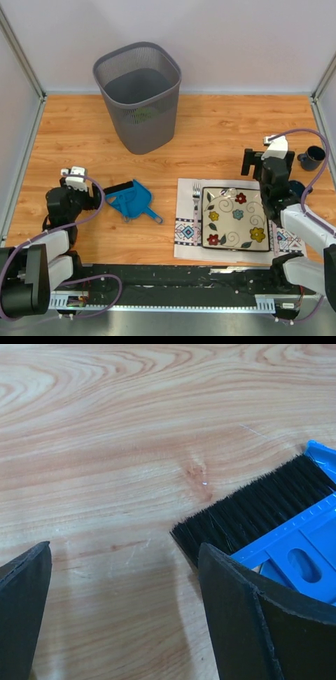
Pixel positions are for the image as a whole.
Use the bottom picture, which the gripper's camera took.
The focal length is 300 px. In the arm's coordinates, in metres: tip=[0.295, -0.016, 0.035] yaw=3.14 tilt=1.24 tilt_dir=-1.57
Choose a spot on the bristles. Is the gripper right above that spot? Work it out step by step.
Bristles: at (253, 508)
Where the gripper would land: (124, 561)
Gap right in the image: about 0.076 m
Gap up in the image: about 0.031 m
Image right, in the arm's axes = (cos(yaw), sin(yaw)) = (cos(3.14), sin(3.14)) = (-1.000, 0.002)
Image up, in the arm's axes = (-sin(yaw), cos(yaw)) = (-0.002, -1.000)
Move = gap right * image right + gap up * image up = 0.076 * (-1.000, 0.002) + 0.031 * (-0.002, -1.000) = (-0.076, -0.031) m
Target = tip + move = (0.295, -0.016) + (-0.076, -0.031) = (0.219, -0.047) m
Length of the move = sqrt((-0.076)^2 + (-0.031)^2) = 0.082 m
Lined up (within 0.02 m)? 0.082 >= 0.02, so no
